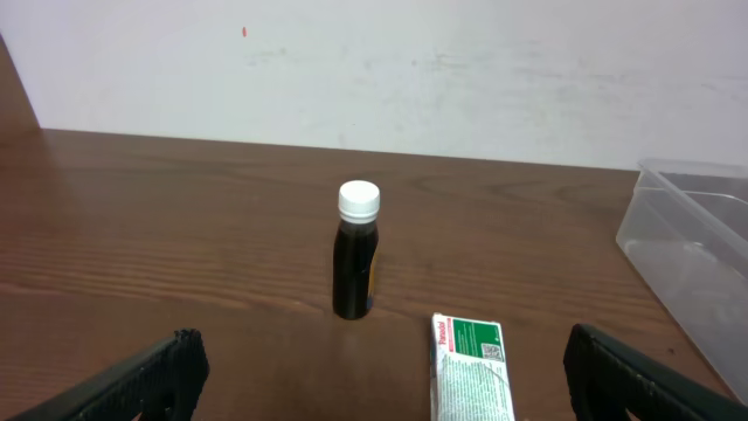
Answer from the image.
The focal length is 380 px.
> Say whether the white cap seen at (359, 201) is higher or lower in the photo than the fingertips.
higher
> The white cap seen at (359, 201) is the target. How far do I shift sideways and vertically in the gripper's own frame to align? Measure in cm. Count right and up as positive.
[-1.2, -4.0]
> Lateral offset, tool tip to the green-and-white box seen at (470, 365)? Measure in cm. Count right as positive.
6.2
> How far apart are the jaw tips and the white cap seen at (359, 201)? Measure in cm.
17.8
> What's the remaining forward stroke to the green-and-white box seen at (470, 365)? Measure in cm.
10.9
